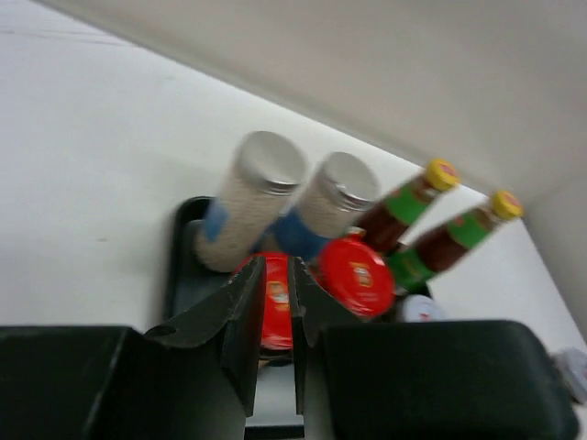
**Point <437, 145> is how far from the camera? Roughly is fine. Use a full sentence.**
The depth of point <437, 145> is 72 cm.

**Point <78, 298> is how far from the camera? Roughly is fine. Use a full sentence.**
The depth of point <78, 298> is 30 cm.

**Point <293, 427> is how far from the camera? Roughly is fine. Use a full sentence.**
The depth of point <293, 427> is 32 cm.

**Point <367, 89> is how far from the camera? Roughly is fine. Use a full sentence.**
The depth of point <367, 89> is 62 cm.

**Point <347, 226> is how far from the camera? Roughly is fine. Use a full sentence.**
The depth of point <347, 226> is 34 cm.

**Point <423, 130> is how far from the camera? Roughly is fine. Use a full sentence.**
The depth of point <423, 130> is 69 cm.

